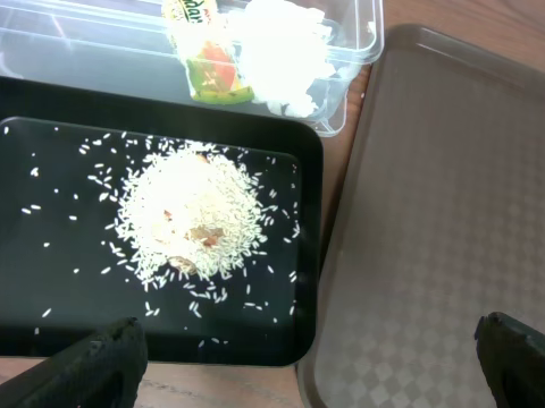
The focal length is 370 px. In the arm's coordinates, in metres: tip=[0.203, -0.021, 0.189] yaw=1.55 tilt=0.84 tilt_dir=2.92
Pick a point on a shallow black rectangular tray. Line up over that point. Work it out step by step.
Shallow black rectangular tray: pixel (9, 279)
Spot straight below the gripper: (248, 341)
Offset right in the picture ~ -0.170 m
Offset up in the picture ~ 0.037 m
Picture right, in the arm's axes = (cos(yaw), sin(yaw)) = (cos(1.55), sin(1.55)) = (0.021, 1.000)
Picture up, in the arm's axes = (-sin(yaw), cos(yaw)) = (-1.000, 0.021)
Move = offset right * picture right + offset up * picture up = -0.170 * (0.021, 1.000) + 0.037 * (-1.000, 0.021) = (-0.041, -0.169) m
New position = tip + move = (0.203, -0.021) + (-0.041, -0.169) = (0.162, -0.190) m
Length of the move = sqrt((-0.041)**2 + (-0.169)**2) = 0.174 m
Lined up to begin with (within 0.02 m)? 0.174 >= 0.02, so no
